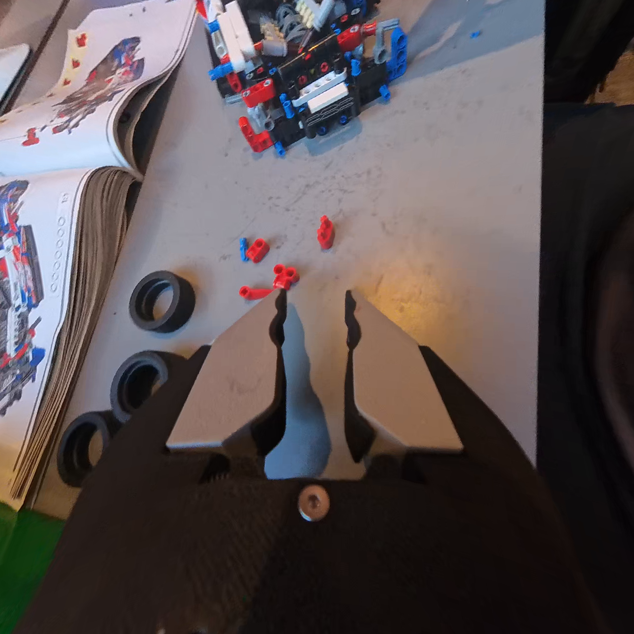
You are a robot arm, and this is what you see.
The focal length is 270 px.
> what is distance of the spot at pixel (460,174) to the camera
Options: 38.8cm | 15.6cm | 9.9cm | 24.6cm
15.6cm
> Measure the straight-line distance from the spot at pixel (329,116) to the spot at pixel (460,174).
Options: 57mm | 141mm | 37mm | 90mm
90mm
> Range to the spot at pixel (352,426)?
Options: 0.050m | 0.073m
0.073m
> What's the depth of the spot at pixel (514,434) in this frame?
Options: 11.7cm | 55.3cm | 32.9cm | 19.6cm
11.7cm
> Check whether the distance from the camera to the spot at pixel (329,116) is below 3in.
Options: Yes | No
No
